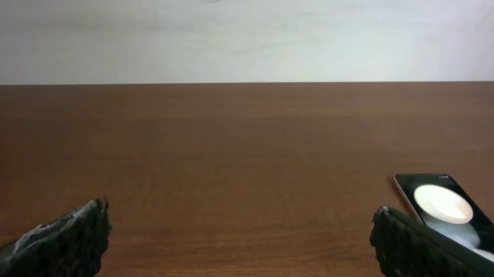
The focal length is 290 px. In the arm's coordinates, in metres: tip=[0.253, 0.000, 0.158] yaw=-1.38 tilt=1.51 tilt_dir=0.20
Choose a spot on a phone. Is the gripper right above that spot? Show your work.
Phone: pixel (444, 207)
Going straight down, the gripper lands: below the image
Gap right in the image ≈ 0.215 m
Gap up in the image ≈ 0.159 m
Image right, in the arm's axes = (cos(yaw), sin(yaw)) = (cos(-1.38), sin(-1.38)) = (0.190, -0.982)
Image up, in the arm's axes = (-sin(yaw), cos(yaw)) = (0.982, 0.190)
Move = gap right × image right + gap up × image up = 0.215 × (0.190, -0.982) + 0.159 × (0.982, 0.190) = (0.197, -0.181) m
New position = tip + move = (0.253, 0.000) + (0.197, -0.181) = (0.450, -0.181) m
Distance to move = √(0.197² + (-0.181)²) = 0.268 m
Lined up (within 0.02 m)? 0.268 ≥ 0.02, so no
